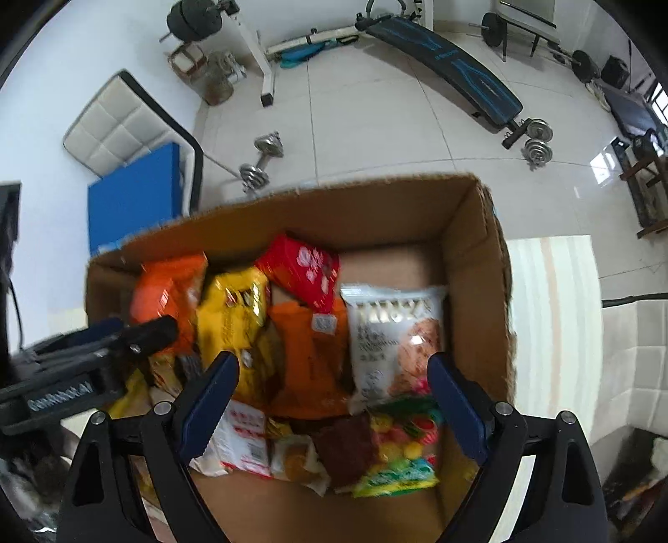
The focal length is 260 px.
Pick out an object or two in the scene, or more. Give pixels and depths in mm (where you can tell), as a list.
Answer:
- white cookie bag [396,334]: 176 mm
- orange bag [167,292]: 170 mm
- cardboard box [475,267]: 126 mm
- cream striped table [551,300]: 179 mm
- weight bench [446,62]
- red packet [304,272]: 176 mm

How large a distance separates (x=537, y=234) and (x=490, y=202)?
1.052 meters

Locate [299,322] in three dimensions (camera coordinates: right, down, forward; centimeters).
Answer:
(-2.6, 3.0, 19.2)

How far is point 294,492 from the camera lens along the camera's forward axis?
0.192m

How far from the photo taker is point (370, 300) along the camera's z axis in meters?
0.186

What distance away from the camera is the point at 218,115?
123.8 centimetres

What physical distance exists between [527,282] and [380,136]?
1.019 meters

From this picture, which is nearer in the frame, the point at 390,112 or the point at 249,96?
the point at 390,112

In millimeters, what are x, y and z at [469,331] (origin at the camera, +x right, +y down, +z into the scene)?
(85, 31, 143)

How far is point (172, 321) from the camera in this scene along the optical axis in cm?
12.7

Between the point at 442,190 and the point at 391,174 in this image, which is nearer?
the point at 442,190

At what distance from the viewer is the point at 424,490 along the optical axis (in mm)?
173

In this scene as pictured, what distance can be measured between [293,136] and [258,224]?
1.152m

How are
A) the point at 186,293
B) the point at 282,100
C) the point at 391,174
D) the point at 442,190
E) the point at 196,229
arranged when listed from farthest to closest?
1. the point at 282,100
2. the point at 391,174
3. the point at 186,293
4. the point at 196,229
5. the point at 442,190

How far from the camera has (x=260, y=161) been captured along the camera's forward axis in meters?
1.062

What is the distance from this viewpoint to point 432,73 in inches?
37.95

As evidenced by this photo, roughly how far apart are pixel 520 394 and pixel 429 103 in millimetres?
1263

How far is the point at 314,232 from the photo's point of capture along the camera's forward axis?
0.560ft
